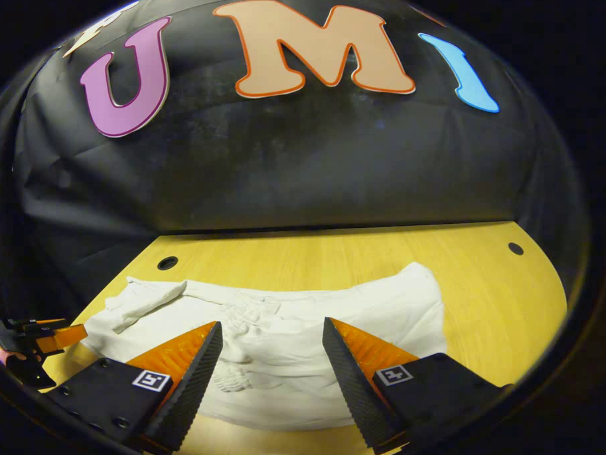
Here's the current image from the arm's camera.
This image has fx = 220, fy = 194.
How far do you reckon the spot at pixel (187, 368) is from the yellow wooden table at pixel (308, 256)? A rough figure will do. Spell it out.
three hundred seventy-nine millimetres
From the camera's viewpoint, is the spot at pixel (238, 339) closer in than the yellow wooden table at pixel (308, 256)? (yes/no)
yes
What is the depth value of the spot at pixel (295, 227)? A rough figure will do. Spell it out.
five hundred thirty millimetres
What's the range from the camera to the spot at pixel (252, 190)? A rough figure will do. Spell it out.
four hundred thirty-two millimetres
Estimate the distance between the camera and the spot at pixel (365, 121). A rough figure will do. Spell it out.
three hundred fifty-two millimetres
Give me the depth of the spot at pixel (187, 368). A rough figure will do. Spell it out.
seventy-two millimetres
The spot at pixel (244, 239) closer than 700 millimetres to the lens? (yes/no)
yes
